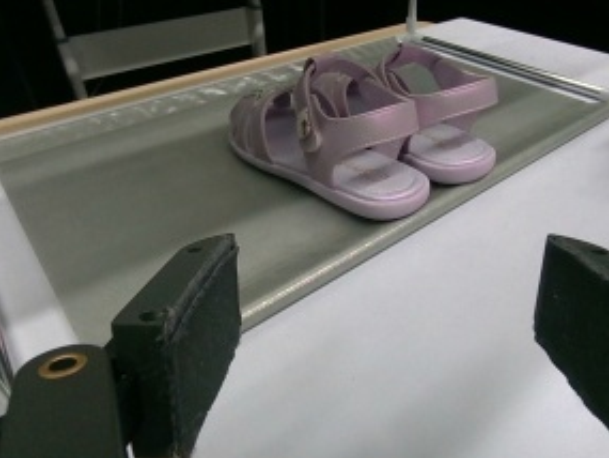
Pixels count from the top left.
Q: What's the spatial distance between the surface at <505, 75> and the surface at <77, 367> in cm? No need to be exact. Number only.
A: 48
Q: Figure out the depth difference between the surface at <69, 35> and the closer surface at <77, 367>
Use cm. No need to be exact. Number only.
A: 170
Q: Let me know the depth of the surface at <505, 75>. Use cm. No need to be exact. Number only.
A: 45
